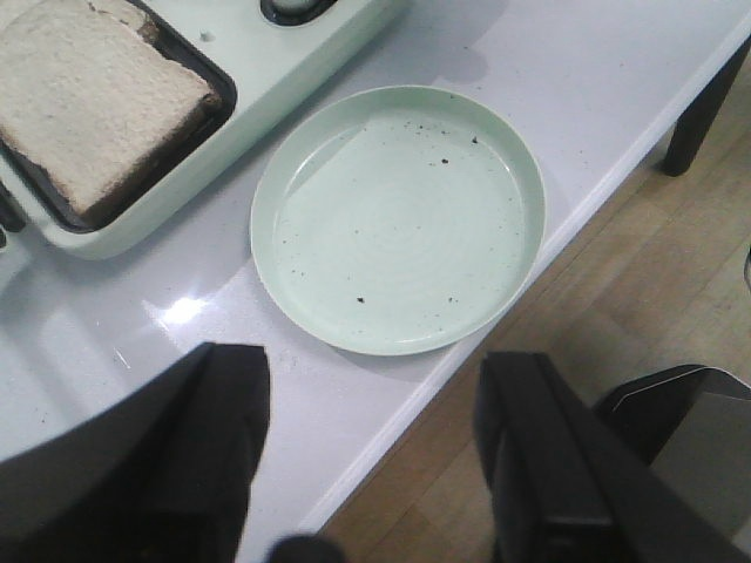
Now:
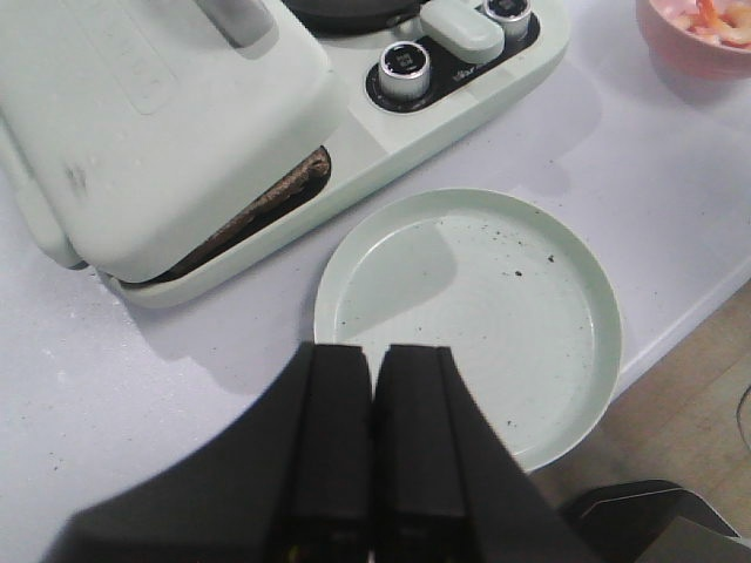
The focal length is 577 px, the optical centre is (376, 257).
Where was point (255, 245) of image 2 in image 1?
[177, 180]
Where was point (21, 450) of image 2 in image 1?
[11, 412]
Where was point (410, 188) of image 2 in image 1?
[332, 103]
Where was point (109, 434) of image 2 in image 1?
[86, 383]
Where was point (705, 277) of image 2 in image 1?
[630, 125]
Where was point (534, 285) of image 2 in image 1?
[461, 169]
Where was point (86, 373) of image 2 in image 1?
[57, 334]
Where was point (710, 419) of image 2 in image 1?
[729, 297]
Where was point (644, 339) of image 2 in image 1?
[574, 197]
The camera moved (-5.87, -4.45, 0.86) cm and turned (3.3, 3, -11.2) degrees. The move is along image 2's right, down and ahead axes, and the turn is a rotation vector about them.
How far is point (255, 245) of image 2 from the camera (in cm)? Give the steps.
Match in image 1: (177, 180)
Lens distortion: small
With the camera's turn undone = (177, 180) rotated by (-3.3, -3, 11.2) degrees = (160, 172)
Shift in x = 160 - 255 = -95 px
Pixels from centre = 160 - 376 = -216 px
Depth = (focal length · move right - pixels from centre · move ahead) / shift = (577 · (-5.87) - (-216) · 0.86) / (-95) = (-3386.99 - (-185.76)) / (-95) = -3201.23 / (-95) = 33.7 cm
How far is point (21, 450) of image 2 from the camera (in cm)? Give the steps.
Match in image 1: (11, 412)
Lens distortion: small
With the camera's turn undone = (11, 412) rotated by (-3.3, -3, 11.2) degrees = (-66, 373)
Shift in x = -66 - 21 = -87 px
Pixels from centre = -66 - 376 = -442 px
Depth = (focal length · move right - pixels from centre · move ahead) / shift = (577 · (-5.87) - (-442) · 0.86) / (-87) = (-3386.99 - (-380.12)) / (-87) = -3006.87 / (-87) = 34.6 cm
